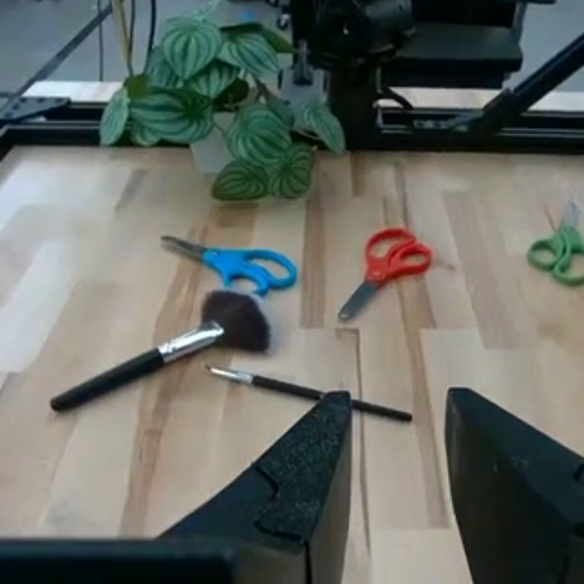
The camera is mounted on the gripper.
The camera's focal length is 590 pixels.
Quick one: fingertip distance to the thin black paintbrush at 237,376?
0.29 metres
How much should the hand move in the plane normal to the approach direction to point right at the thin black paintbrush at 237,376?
left by 0.08 metres, down by 0.12 metres
